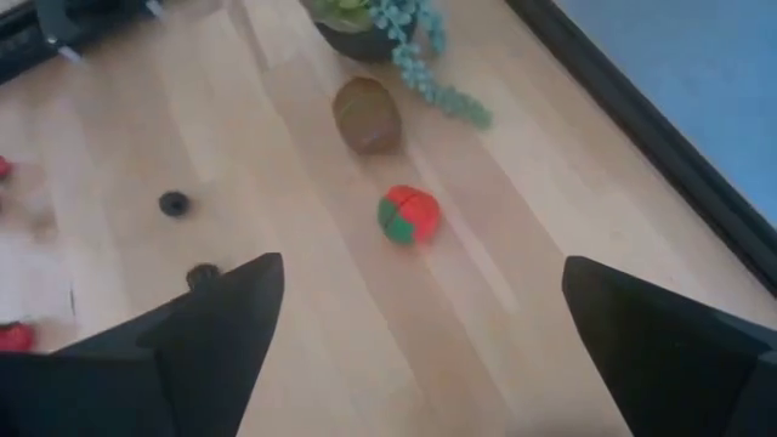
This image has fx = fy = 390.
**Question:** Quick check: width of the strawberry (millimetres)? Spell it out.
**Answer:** Forty-seven millimetres

